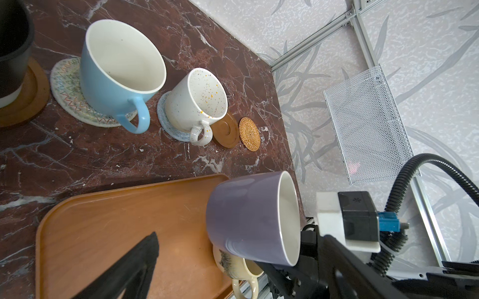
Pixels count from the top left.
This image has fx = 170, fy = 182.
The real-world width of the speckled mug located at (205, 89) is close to 11.7 centimetres.
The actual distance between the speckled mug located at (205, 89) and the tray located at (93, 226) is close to 27.0 centimetres.
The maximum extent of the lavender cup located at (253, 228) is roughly 11.5 centimetres.
